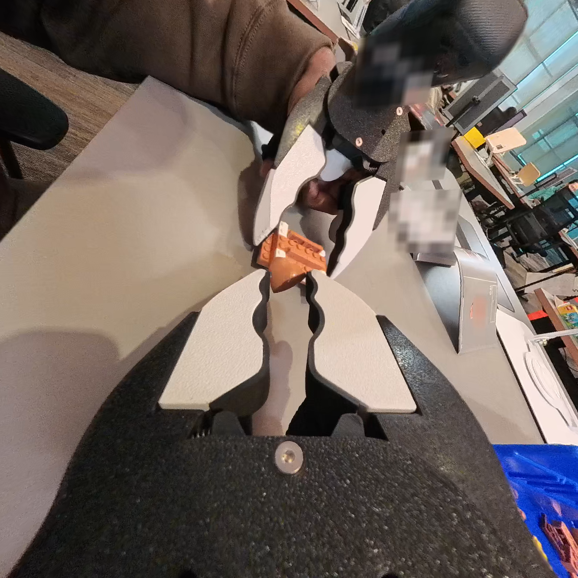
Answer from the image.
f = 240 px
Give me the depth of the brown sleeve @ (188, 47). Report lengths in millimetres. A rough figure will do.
223 mm
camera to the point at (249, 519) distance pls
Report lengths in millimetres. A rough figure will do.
42 mm
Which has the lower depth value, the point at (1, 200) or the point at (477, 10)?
The point at (477, 10)
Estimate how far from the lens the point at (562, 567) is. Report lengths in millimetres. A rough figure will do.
223 mm
